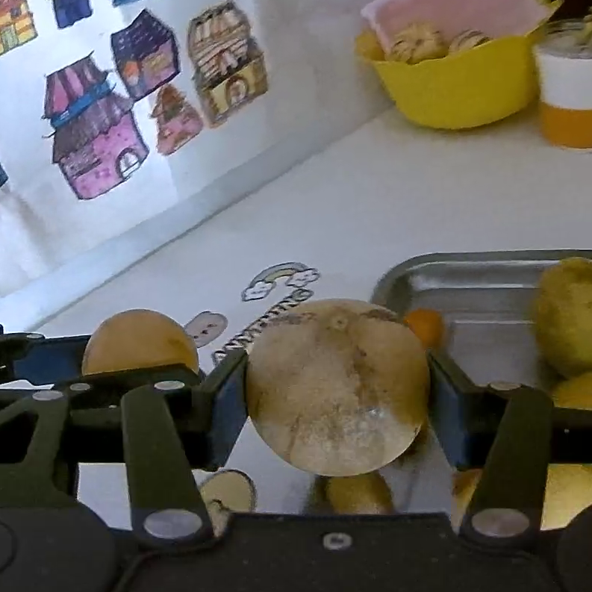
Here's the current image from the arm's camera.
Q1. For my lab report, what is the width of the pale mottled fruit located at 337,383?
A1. Best guess: 41 millimeters.

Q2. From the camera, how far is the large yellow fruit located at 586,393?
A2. The camera is 210 millimeters from the large yellow fruit located at 586,393.

